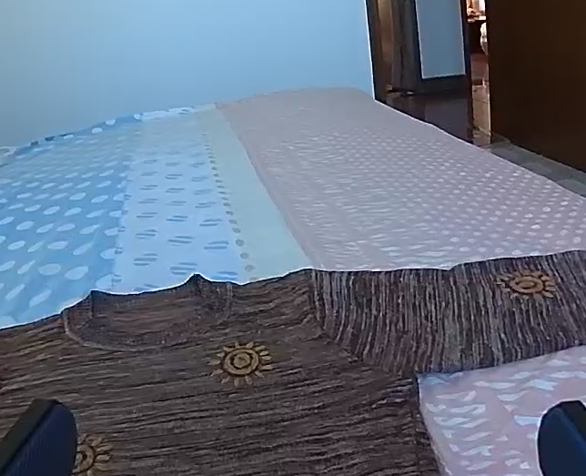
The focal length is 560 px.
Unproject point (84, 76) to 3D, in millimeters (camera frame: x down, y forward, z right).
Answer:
(-699, 2241, -909)

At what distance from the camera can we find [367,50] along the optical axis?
8.204 ft

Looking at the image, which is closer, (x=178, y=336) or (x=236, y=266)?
(x=178, y=336)

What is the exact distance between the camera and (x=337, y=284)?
1.714 feet

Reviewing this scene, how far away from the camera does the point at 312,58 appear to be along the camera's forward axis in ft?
8.07

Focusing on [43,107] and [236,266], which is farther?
[43,107]

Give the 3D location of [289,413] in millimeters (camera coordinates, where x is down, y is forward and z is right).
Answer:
(124, 382, -3)

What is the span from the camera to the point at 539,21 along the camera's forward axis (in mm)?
2381

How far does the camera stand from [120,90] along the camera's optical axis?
2303mm

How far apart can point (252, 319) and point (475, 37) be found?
4551 mm

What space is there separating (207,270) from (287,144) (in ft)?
1.60

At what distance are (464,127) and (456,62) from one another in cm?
101.4

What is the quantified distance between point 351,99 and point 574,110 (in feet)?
5.03

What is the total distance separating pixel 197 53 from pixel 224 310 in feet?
6.72

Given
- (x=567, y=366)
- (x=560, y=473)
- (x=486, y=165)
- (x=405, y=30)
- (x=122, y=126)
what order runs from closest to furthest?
(x=560, y=473) < (x=567, y=366) < (x=486, y=165) < (x=122, y=126) < (x=405, y=30)

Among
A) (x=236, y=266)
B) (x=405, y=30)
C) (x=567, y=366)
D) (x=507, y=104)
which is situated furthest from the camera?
(x=405, y=30)

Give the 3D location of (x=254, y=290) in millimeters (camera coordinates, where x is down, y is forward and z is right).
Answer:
(51, 536, -37)

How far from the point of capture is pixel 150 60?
2291 millimetres

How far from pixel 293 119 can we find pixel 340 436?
96.9cm

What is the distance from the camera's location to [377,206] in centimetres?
71.7

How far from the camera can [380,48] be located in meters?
2.57

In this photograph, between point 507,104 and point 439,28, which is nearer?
point 507,104

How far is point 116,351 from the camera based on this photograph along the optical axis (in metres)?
0.48
